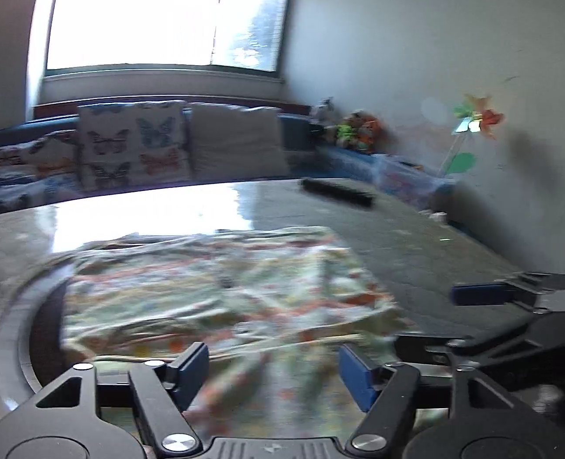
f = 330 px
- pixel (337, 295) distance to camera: 31.3 centimeters.
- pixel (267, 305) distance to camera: 28.6 centimeters.
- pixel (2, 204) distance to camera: 105.7 centimeters.
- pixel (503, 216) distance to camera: 140.0 centimeters.
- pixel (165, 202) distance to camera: 50.2 centimeters.
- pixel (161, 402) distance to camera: 7.1 centimeters.
